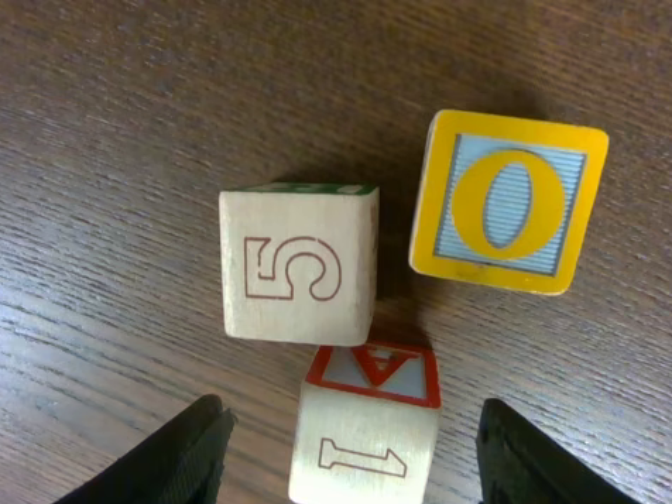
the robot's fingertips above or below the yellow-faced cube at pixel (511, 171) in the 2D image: below
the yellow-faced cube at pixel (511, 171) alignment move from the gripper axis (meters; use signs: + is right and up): 0.030, 0.050
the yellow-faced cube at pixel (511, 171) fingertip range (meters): 0.059
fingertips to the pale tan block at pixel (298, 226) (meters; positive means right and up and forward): -0.010, 0.038, 0.013
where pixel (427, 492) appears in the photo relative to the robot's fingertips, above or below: below
